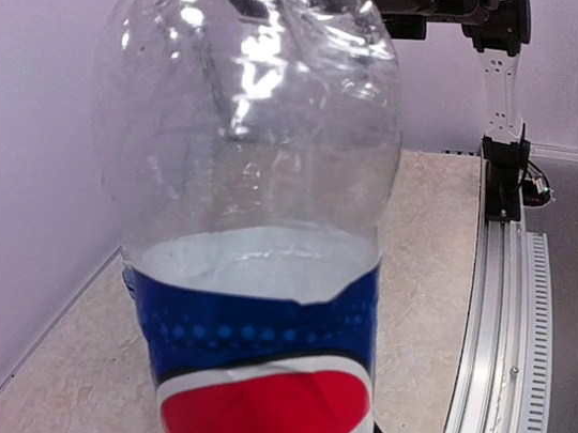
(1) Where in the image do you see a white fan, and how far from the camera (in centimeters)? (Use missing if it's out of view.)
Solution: missing
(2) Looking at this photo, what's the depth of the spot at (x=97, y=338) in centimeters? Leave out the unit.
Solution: 59.2
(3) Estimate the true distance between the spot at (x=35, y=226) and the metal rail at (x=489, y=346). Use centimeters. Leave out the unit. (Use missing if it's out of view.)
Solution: 79.7
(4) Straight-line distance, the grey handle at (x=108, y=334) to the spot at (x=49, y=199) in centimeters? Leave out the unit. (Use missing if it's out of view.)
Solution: missing
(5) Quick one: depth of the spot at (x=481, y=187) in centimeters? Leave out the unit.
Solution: 70.1
